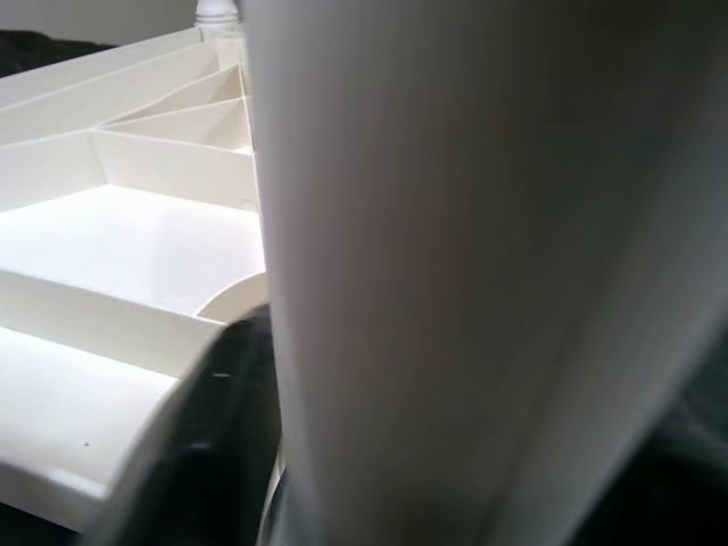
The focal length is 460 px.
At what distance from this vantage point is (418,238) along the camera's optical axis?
0.176 feet

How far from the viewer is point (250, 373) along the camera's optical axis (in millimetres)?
67

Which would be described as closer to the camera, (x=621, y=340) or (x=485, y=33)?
(x=485, y=33)

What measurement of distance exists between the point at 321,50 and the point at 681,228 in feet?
0.168

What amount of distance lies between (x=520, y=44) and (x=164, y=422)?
62 millimetres

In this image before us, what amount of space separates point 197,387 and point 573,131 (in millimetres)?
57

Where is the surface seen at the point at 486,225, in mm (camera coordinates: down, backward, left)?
(-5, -52, -14)

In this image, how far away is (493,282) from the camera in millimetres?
55

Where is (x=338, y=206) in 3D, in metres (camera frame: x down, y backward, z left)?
(-0.007, -0.052, 0.003)

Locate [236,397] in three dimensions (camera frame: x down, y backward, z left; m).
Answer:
(0.018, -0.064, 0.018)

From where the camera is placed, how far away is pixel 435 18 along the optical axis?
4.4cm

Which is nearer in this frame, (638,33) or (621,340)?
(638,33)

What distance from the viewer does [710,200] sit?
0.203ft

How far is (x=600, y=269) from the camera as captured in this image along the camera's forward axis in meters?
0.057

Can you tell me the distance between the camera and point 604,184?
0.168ft

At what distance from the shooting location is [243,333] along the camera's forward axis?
0.237 ft

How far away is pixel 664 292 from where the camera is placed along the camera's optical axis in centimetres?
6.9

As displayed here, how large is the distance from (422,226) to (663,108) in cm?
2.9
